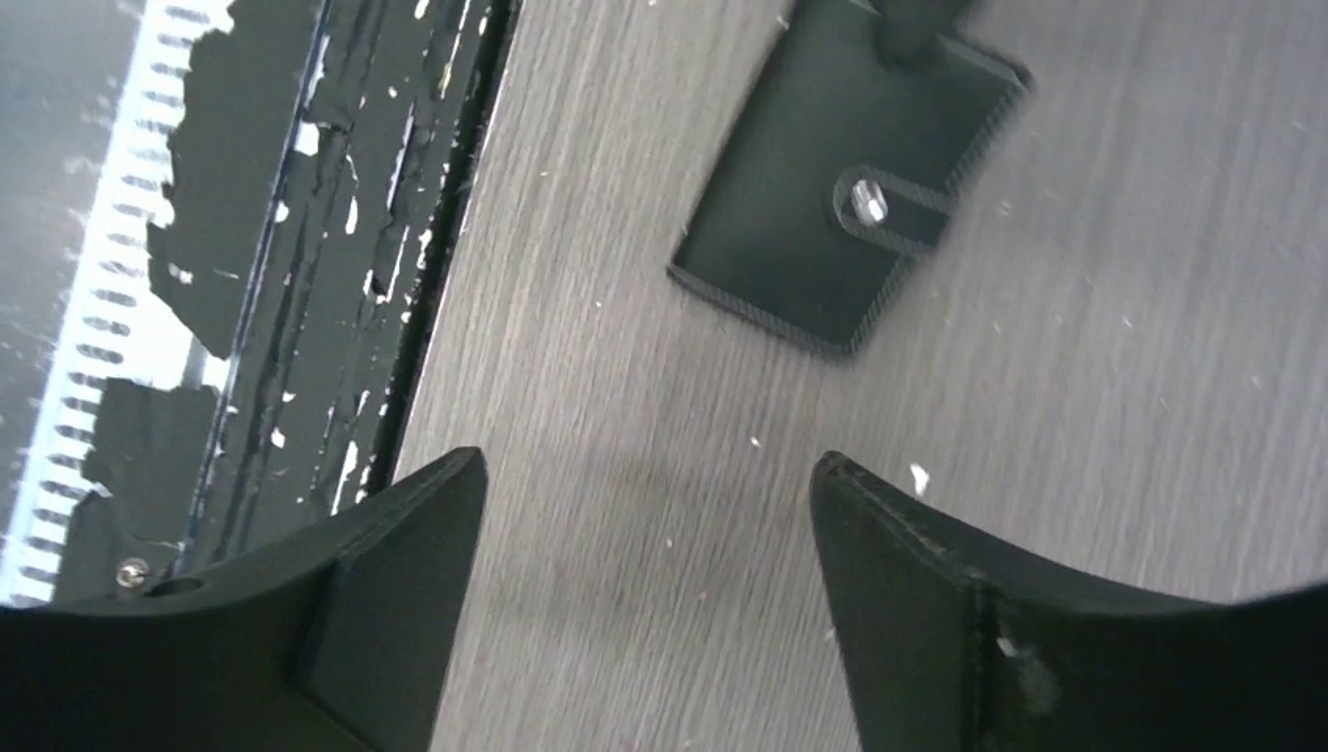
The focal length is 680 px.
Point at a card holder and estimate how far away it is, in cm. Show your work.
Position in the image: (860, 137)
Edges: (769, 330), (900, 68)
Size in pixels = √((900 − 769)² + (330 − 68)²) = 293 px
Real size ≈ 9.0 cm
Distance from the camera = focal length × real size ÷ size in pixels = 680 × 9.0 ÷ 293 = 20.9 cm
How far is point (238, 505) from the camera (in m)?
0.253
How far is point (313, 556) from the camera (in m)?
0.087
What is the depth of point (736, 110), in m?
0.252
